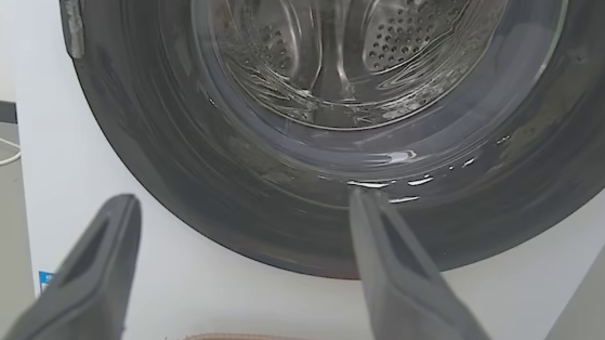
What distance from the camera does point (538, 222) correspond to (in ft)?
1.622

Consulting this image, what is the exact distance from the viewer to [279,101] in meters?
0.526

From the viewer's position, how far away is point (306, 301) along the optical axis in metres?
0.610

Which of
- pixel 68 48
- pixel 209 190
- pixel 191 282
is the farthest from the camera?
pixel 191 282

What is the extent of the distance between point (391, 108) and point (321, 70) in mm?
81

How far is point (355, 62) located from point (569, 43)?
18.2 cm

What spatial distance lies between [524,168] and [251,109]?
0.838ft

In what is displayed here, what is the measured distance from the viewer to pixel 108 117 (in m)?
0.448

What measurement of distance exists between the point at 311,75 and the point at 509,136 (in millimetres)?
190

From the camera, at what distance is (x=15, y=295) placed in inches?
28.80

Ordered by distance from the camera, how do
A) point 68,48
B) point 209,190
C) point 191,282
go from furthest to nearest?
1. point 191,282
2. point 209,190
3. point 68,48

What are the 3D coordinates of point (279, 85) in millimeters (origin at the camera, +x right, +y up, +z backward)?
(-24, 83, -520)

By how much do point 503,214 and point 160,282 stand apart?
14.43 inches

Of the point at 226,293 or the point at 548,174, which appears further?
the point at 226,293

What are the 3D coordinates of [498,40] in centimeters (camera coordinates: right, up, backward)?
(17.7, 11.8, -49.4)

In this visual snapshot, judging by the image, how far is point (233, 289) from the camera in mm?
599

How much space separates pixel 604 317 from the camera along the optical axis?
922mm

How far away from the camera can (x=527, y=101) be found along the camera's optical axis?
1.547 feet

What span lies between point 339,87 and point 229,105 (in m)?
0.110

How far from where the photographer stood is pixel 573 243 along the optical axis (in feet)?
1.888

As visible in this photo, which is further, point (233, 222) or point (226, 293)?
point (226, 293)

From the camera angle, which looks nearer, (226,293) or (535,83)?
(535,83)

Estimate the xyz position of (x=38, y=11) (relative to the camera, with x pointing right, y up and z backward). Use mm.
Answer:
(-221, 133, -428)
